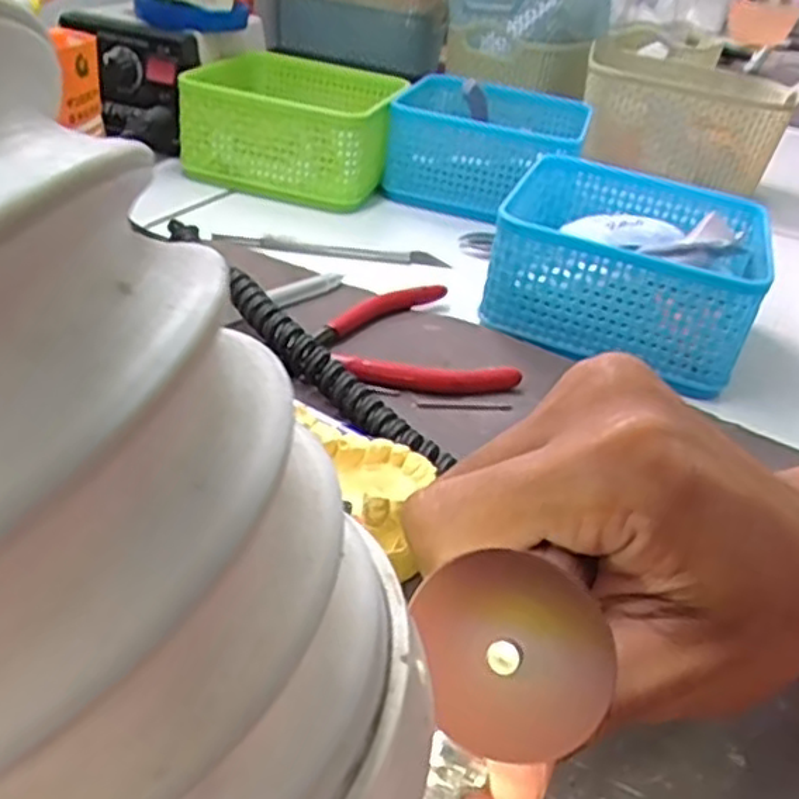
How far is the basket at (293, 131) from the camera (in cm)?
57.5
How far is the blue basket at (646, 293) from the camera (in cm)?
43.8
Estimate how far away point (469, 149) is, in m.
0.557
